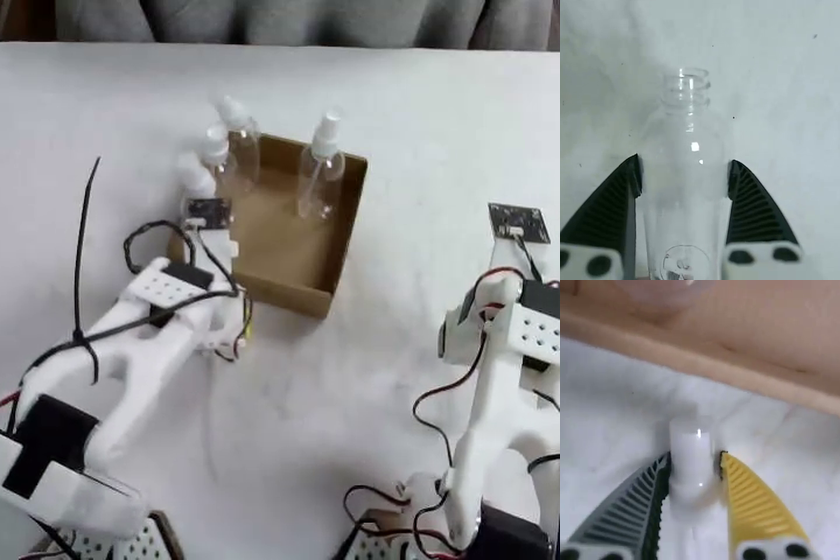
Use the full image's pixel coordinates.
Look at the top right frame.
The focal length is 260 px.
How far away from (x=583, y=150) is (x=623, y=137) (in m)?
0.029

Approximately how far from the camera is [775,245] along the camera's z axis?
0.080m

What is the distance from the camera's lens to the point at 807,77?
15.8cm

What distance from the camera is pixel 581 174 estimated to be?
6.94 inches

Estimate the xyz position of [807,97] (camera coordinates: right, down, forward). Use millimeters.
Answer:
(65, -26, 161)

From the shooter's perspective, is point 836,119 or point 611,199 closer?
point 611,199

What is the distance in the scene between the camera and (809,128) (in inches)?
6.60

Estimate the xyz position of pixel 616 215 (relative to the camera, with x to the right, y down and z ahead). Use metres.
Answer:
(-0.030, 0.027, 0.095)

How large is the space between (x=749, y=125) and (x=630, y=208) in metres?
0.093

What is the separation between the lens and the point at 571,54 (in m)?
0.152

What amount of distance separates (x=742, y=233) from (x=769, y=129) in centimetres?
9.0

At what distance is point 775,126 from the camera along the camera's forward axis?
0.548ft

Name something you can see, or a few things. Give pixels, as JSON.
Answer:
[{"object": "bottle", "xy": [684, 174]}]

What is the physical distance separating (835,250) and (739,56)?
0.158 m

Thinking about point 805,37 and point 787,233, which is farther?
point 805,37

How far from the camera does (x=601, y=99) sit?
16.1 centimetres

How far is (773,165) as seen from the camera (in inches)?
6.92
